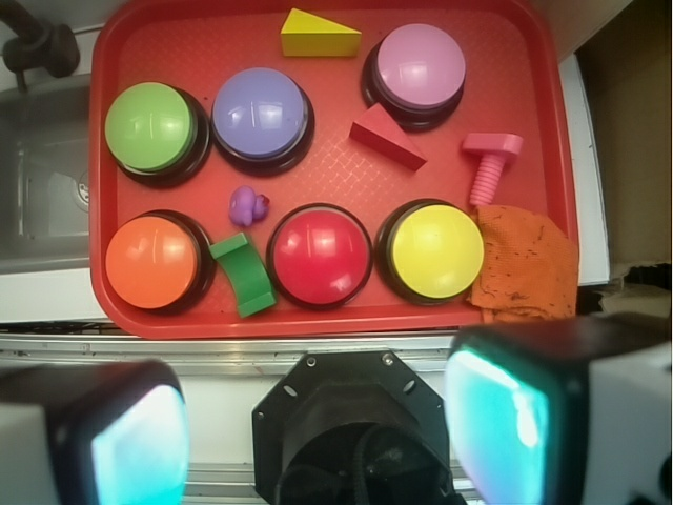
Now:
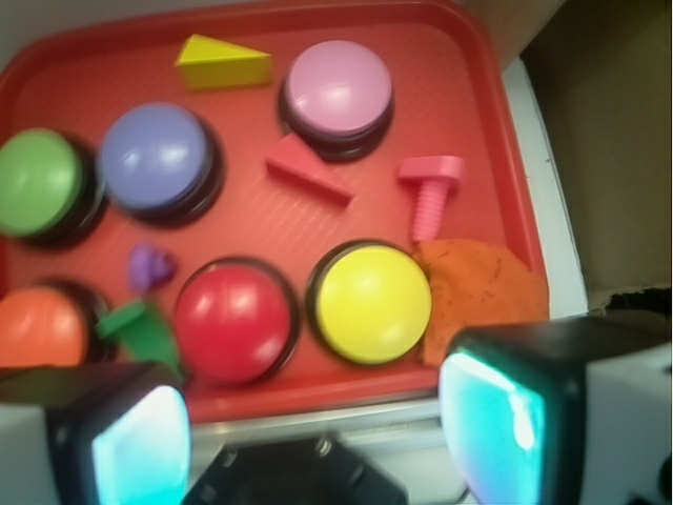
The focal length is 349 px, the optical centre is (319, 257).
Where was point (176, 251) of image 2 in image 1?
[269, 196]
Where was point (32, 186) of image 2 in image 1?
[151, 131]
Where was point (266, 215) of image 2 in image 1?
[345, 172]
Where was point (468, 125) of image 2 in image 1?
[525, 108]
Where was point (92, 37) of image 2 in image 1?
[199, 0]
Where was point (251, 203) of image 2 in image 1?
[333, 161]
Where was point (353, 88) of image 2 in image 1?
[430, 67]
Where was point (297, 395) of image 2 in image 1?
[362, 322]
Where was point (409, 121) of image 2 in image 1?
[474, 100]
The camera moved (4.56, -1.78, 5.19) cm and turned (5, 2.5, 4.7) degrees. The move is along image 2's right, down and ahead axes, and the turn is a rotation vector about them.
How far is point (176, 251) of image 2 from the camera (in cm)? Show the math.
Same point in image 1: (269, 196)
Lens distortion: small
Corrected for the turn = (269, 196) rotated by (-5, -2.5, -4.7) degrees = (250, 232)
Disparity in x = 250 − 176 = 74 px
Pixels from centre = 250 − 319 = -69 px
Depth = (focal length × move right − pixels from centre × move ahead) / disparity = (349 × 4.56 − (-69) × 5.19) / 74 = (1591.44 − (-358.11)) / 74 = 1949.55 / 74 = 26.3 cm
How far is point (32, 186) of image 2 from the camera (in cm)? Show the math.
Same point in image 1: (151, 131)
Lens distortion: too large to triangulate
Estimated depth ≈ 23.2 cm
